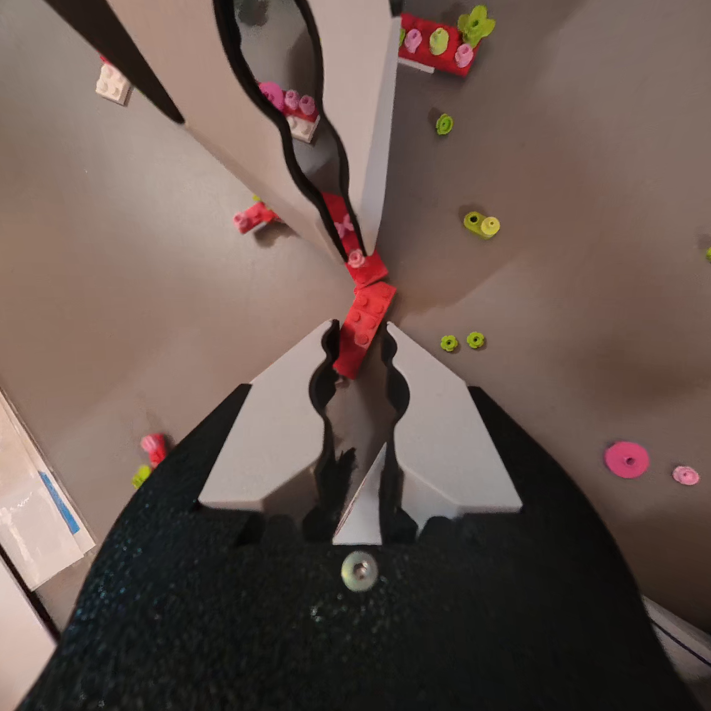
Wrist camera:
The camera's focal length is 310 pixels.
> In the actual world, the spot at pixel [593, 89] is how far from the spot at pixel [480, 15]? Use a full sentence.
The segment joining the spot at pixel [593, 89] and the spot at pixel [480, 15] has a length of 59 mm.
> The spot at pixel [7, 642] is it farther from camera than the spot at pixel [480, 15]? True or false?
True.
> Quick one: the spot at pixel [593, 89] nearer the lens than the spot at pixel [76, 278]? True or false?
True.
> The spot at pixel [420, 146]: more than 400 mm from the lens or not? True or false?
False.
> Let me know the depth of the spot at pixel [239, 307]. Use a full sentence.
The camera sees the spot at pixel [239, 307] at a depth of 168 mm.
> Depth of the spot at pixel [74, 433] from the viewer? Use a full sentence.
Judging by eye, the spot at pixel [74, 433] is 188 mm from the camera.
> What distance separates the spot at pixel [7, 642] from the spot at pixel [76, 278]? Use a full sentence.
Taking depth into account, the spot at pixel [7, 642] and the spot at pixel [76, 278] are 233 mm apart.
